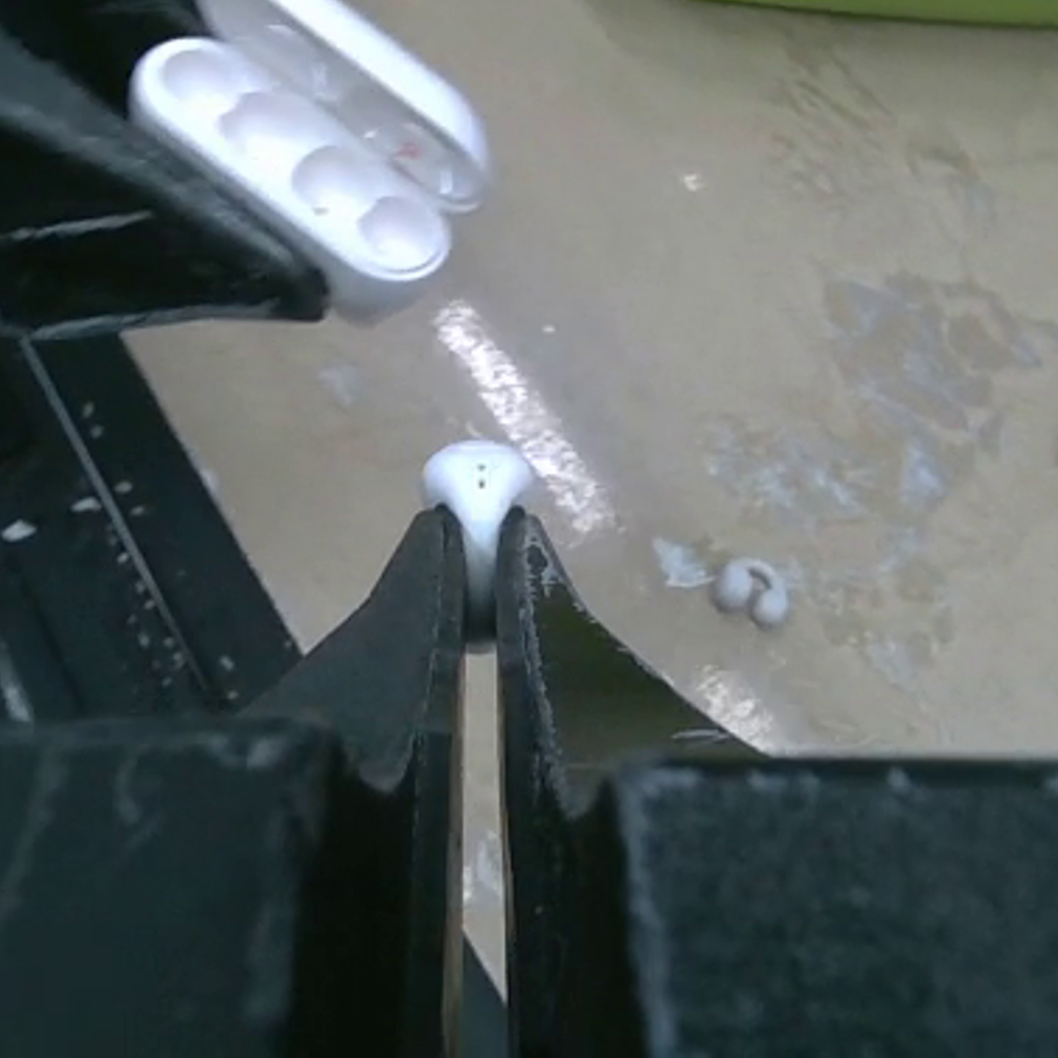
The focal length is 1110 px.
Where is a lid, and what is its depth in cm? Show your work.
Location: (276, 12)
Edge pixels: (326, 105), (382, 32)
Apparent size = √((382 − 326)² + (105 − 32)²) = 92 px
True size ≈ 1.7 cm
Depth = focal length × true size / apparent size = 1110 × 1.7 / 92 = 20.5 cm
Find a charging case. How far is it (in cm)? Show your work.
Location: (298, 105)
Edge pixels: (205, 21), (447, 247)
Apparent size = √((447 − 205)² + (247 − 21)²) = 331 px
True size ≈ 6.3 cm
Depth = focal length × true size / apparent size = 1110 × 6.3 / 331 = 21.1 cm
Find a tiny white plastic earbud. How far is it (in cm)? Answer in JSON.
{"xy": [481, 481], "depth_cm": 14.3}
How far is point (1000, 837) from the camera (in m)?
0.031
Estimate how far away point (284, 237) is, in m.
0.203
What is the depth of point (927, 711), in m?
0.399
